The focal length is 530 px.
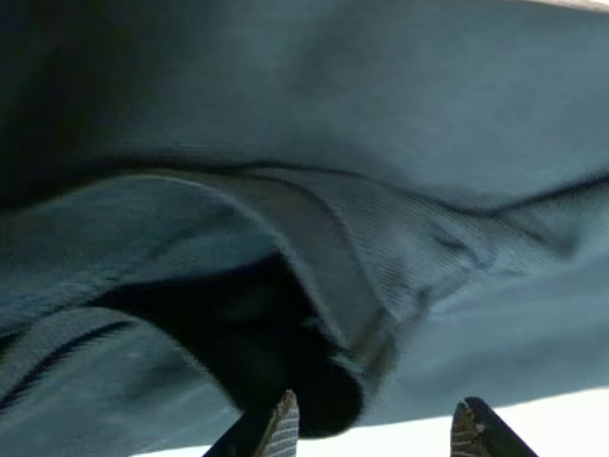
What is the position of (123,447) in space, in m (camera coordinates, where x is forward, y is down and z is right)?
(0.186, 0.073, -0.059)

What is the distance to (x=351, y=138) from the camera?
0.154 meters

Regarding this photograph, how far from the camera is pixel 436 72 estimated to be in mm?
149

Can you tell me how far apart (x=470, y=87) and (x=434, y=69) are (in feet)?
0.045

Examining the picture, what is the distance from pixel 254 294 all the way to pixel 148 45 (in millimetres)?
73

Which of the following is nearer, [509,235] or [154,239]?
[154,239]

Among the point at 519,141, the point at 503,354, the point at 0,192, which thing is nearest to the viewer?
the point at 0,192

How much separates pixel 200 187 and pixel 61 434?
0.308ft

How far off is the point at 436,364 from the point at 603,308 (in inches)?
2.99

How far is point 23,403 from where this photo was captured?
0.513 feet

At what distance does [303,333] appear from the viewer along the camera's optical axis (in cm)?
16.3

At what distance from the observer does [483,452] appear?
0.227 ft

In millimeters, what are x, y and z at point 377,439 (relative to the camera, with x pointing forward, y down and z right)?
(225, 90, 31)

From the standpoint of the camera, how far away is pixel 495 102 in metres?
0.157

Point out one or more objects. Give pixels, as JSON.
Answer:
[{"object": "shirt", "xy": [328, 277]}]

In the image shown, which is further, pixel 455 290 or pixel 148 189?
pixel 455 290

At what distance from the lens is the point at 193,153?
0.144 m

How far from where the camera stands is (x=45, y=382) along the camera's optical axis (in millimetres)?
155
